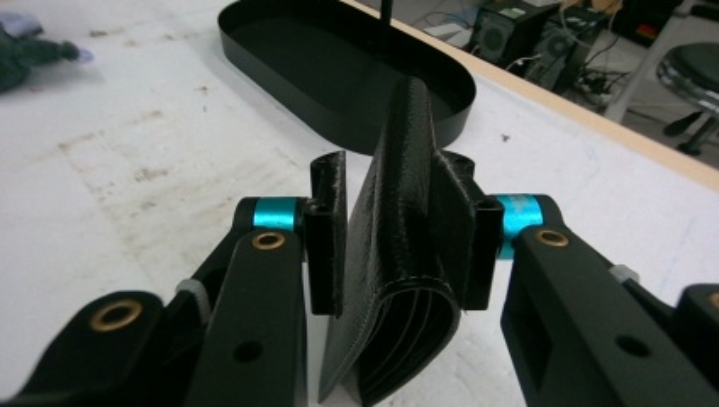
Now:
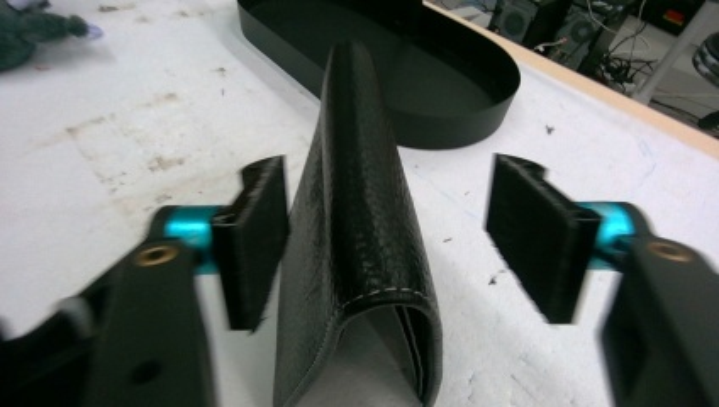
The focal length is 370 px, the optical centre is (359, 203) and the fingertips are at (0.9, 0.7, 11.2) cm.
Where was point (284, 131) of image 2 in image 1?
[260, 143]
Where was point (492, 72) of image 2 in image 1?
[454, 86]
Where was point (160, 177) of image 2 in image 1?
[145, 186]
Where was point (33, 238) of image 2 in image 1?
[28, 242]
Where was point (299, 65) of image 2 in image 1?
[275, 83]
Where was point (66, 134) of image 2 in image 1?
[59, 150]
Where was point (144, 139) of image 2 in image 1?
[131, 153]
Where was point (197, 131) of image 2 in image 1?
[180, 145]
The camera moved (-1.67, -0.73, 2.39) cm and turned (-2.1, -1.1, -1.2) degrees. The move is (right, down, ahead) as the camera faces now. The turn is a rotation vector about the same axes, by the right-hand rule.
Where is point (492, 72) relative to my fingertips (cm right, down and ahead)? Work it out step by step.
Match in image 1: (454, 86)
Lens distortion: small
Corrected for the turn = (454, 86) rotated by (2.1, 1.1, 1.2) degrees = (465, 72)
Parallax in x = 465 - 492 = -27 px
Pixels from centre = 465 - 359 = 106 px
Depth = (focal length * move right - pixels from centre * move ahead) / parallax = (370 * (-1.67) - 106 * 2.39) / (-27) = (-617.9 - 253.34) / (-27) = -871.24 / (-27) = 32.3 cm
Right of the camera = (x - centre x) * depth / focal length = (492 - 359) * 32.3 / 370 = 11.6 cm
Down from the camera = (y - centre y) * depth / focal length = (72 - 203) * 32.3 / 370 = -11.4 cm
Offset = (right, down, depth) - fingertips = (11.6, -11.4, 32.3) - (0.9, 0.7, 11.2) = (10.7, -12.1, 21.1) cm
If I closed now, would that point be between the fingertips? no
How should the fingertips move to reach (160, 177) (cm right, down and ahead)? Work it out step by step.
Match in image 1: (145, 186)
Lens distortion: small
Corrected for the turn = (145, 186) rotated by (2.1, 1.1, 1.2) degrees = (154, 168)
Parallax in y = 168 - 177 = -9 px, too small to triangulate
Depth ≈ 22.7 cm
Right of the camera = (x - centre x) * depth / focal length = (160 - 359) * 22.7 / 370 = -12.2 cm
Down from the camera = (y - centre y) * depth / focal length = (177 - 203) * 22.7 / 370 = -1.6 cm
Offset = (right, down, depth) - fingertips = (-12.2, -1.6, 22.7) - (0.9, 0.7, 11.2) = (-13.1, -2.3, 11.5) cm
If I closed now, would that point be between the fingertips? no
